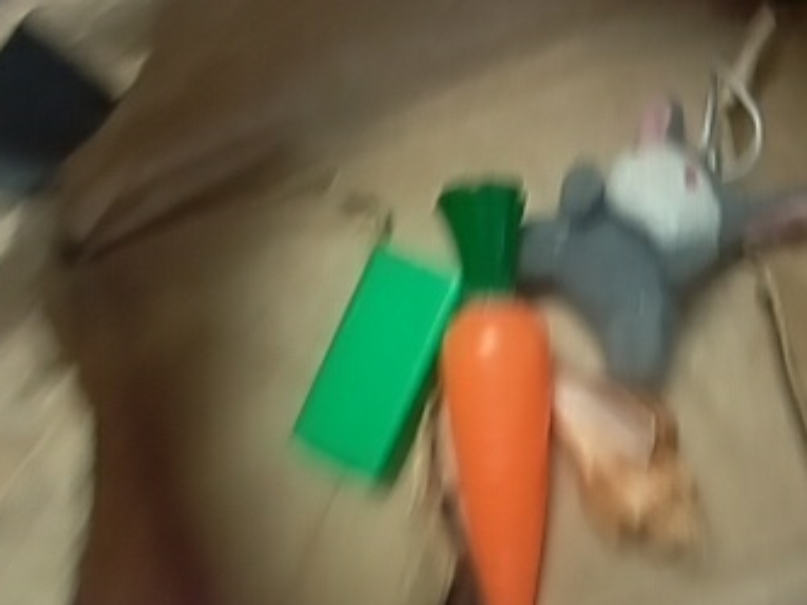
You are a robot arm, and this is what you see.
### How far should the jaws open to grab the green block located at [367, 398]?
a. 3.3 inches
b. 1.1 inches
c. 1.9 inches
b

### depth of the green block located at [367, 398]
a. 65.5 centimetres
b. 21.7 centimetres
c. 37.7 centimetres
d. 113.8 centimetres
b

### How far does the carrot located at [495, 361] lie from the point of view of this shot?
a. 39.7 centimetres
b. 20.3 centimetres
b

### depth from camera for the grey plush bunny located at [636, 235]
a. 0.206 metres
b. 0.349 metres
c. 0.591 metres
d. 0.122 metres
a

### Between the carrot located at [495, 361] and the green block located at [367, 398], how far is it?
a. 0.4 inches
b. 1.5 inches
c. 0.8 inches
b

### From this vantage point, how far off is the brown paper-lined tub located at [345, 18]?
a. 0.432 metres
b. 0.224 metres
b

